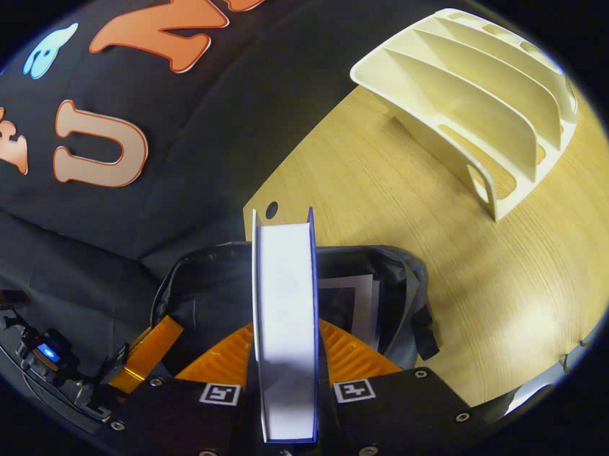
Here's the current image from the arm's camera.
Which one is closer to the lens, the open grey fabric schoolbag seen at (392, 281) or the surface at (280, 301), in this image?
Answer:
The surface at (280, 301).
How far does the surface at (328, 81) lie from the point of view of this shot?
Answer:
About 48.2cm.
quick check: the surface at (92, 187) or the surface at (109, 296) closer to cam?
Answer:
The surface at (92, 187).
